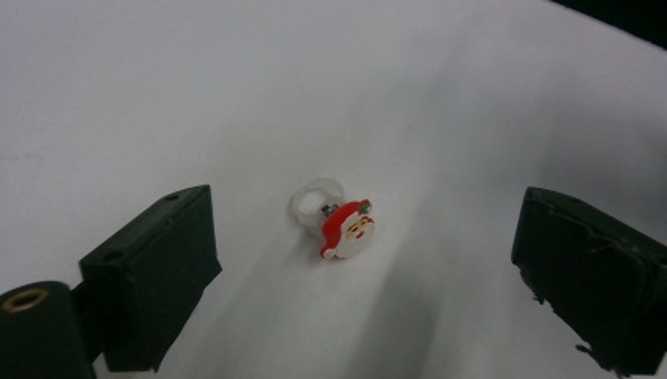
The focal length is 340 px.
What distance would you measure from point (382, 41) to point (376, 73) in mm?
31

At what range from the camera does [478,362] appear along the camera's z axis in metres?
0.116

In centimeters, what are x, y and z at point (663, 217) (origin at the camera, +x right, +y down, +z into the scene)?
(16.1, 1.3, 16.6)

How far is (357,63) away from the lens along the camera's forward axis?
0.193m

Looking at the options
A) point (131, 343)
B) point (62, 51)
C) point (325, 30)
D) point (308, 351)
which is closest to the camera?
point (131, 343)

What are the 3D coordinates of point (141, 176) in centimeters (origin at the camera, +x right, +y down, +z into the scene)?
(-7.6, -0.5, 13.4)

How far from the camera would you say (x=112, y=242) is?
0.068 metres

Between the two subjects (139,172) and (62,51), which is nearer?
(139,172)

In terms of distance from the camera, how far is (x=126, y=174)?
134mm

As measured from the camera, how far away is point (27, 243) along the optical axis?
0.114 m

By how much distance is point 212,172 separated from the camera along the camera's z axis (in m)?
0.140

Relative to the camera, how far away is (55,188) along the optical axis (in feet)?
0.413

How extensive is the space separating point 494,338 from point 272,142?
0.385ft

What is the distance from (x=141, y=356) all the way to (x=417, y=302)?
0.090 m

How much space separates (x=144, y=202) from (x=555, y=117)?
0.706ft

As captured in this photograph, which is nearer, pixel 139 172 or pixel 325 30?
pixel 139 172

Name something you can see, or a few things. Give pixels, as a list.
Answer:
- small Santa ring (338, 221)

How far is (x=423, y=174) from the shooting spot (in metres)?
0.157
